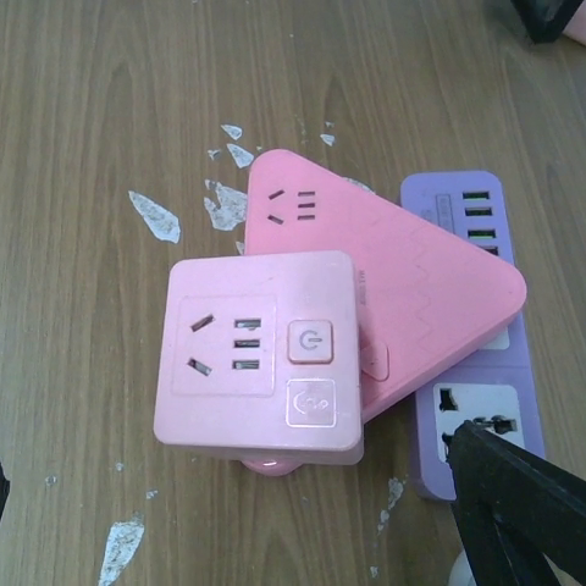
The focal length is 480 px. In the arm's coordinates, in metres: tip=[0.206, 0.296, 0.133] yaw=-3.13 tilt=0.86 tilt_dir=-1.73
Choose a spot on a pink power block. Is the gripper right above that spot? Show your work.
Pink power block: at (259, 383)
Spot straight below the gripper: (172, 473)
Gap right in the image: about 0.015 m
Gap up in the image: about 0.022 m
Image right, in the arm's axes = (cos(yaw), sin(yaw)) = (cos(-3.13), sin(-3.13)) = (-1.000, -0.012)
Image up, in the arm's axes = (-sin(yaw), cos(yaw)) = (0.012, -1.000)
Move = gap right * image right + gap up * image up = 0.015 * (-1.000, -0.012) + 0.022 * (0.012, -1.000) = (-0.015, -0.022) m
New position = tip + move = (0.206, 0.296) + (-0.015, -0.022) = (0.191, 0.274) m
Distance to move = sqrt((-0.015)^2 + (-0.022)^2) = 0.027 m
Lined up (within 0.02 m)? 0.027 >= 0.02, so no
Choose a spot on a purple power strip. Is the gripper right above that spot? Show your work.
Purple power strip: at (462, 202)
Spot straight below the gripper: (172, 473)
Gap right in the image: about 0.136 m
Gap up in the image: about 0.126 m
Image right, in the arm's axes = (cos(yaw), sin(yaw)) = (cos(-3.13), sin(-3.13)) = (-1.000, -0.012)
Image up, in the arm's axes = (-sin(yaw), cos(yaw)) = (0.012, -1.000)
Move = gap right * image right + gap up * image up = 0.136 * (-1.000, -0.012) + 0.126 * (0.012, -1.000) = (-0.134, -0.128) m
New position = tip + move = (0.206, 0.296) + (-0.134, -0.128) = (0.072, 0.168) m
Distance to move = sqrt((-0.134)^2 + (-0.128)^2) = 0.185 m
Lined up (within 0.02 m)? 0.185 >= 0.02, so no
